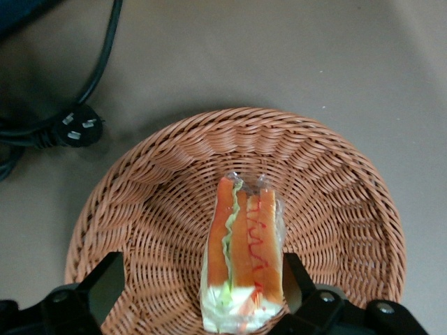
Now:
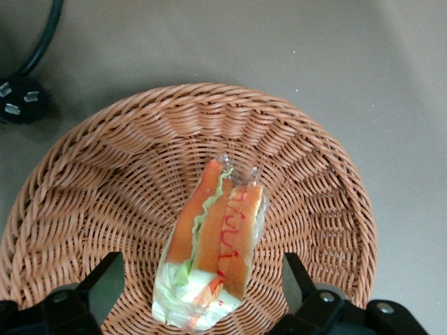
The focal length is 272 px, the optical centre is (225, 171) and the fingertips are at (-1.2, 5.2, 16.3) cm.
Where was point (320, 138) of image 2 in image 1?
[350, 154]
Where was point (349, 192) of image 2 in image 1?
[377, 204]
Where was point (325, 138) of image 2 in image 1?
[354, 154]
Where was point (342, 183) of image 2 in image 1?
[370, 195]
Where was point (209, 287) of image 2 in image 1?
[251, 297]
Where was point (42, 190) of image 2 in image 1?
[103, 206]
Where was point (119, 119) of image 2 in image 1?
[168, 143]
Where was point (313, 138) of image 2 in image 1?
[343, 155]
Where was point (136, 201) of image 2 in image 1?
[178, 213]
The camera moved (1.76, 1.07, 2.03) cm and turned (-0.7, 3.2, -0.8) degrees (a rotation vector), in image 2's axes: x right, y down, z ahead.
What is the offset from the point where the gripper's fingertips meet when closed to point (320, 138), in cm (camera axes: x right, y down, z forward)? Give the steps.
In image 1: (350, 154)
Lens distortion: small
Without the rotation = (350, 154) rotated by (0.7, -3.2, 0.8) degrees = (332, 153)
Shift in y = 153 - 138 = 15 px
Pixels from centre = 153 - 171 = -18 px
Depth = (focal length · move down - pixels from centre · move ahead) / shift = (272 · 1.07 - (-18) · 2.03) / 15 = (291.04 - (-36.54)) / 15 = 327.58 / 15 = 21.8 cm
Right of the camera = (x - centre x) · depth / focal length = (320 - 225) · 21.8 / 272 = 7.6 cm
Down from the camera = (y - centre y) · depth / focal length = (138 - 171) · 21.8 / 272 = -2.6 cm
Offset = (right, down, depth) - fingertips = (7.6, -2.6, 21.8) - (-1.2, 5.2, 16.3) = (8.8, -7.8, 5.5) cm
Would the fingertips close on that exact spot? no
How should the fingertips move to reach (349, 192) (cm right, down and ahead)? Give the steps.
In image 1: (377, 204)
Lens distortion: small
Without the rotation = (377, 204) rotated by (0.7, -3.2, 0.8) degrees = (357, 202)
Shift in y = 202 - 192 = 10 px
Pixels from centre = 202 - 171 = 31 px
Depth = (focal length · move down - pixels from centre · move ahead) / shift = (272 · 1.07 - 31 · 2.03) / 10 = (291.04 - 62.93) / 10 = 228.11 / 10 = 22.8 cm
Right of the camera = (x - centre x) · depth / focal length = (349 - 225) · 22.8 / 272 = 10.4 cm
Down from the camera = (y - centre y) · depth / focal length = (192 - 171) · 22.8 / 272 = 1.8 cm
Offset = (right, down, depth) - fingertips = (10.4, 1.8, 22.8) - (-1.2, 5.2, 16.3) = (11.6, -3.4, 6.5) cm
Would the fingertips close on that exact spot? no
